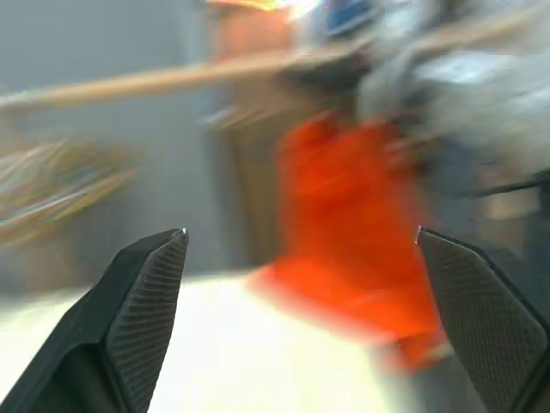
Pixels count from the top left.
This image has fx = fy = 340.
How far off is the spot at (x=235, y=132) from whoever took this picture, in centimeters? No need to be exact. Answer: 82 centimeters.
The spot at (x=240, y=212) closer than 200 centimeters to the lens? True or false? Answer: True.
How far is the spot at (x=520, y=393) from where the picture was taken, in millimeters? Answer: 63 millimeters.
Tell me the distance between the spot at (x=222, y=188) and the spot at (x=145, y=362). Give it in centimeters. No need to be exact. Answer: 80 centimeters.
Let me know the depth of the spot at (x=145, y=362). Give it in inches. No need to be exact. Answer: 3 inches.
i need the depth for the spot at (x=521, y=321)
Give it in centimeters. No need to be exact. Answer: 6 centimeters.
